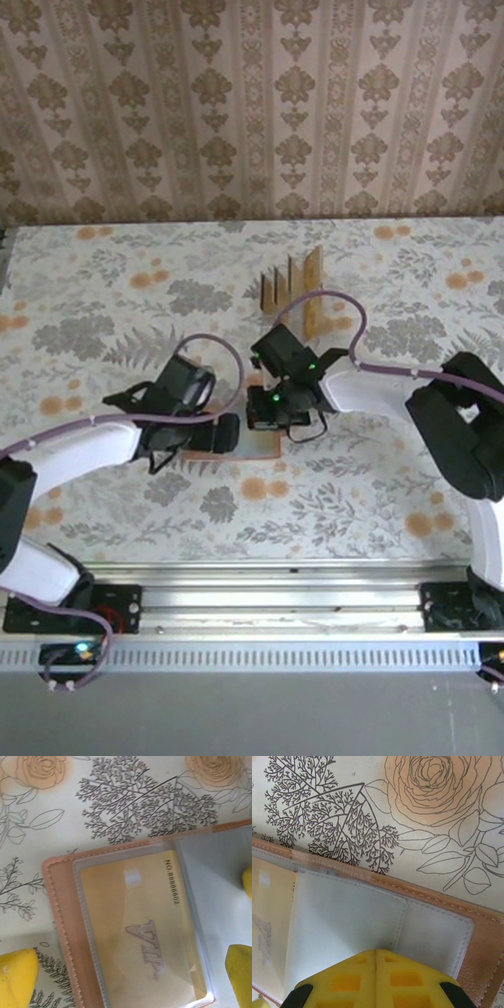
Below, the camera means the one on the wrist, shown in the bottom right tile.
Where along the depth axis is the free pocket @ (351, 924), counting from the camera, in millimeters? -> 98 millimeters.
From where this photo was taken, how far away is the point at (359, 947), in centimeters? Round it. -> 10 centimeters.
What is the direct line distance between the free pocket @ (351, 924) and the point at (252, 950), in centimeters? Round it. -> 9 centimeters.
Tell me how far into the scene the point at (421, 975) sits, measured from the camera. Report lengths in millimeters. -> 68 millimeters.
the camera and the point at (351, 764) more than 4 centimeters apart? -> Yep.
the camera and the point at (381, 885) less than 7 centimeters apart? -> Nope.
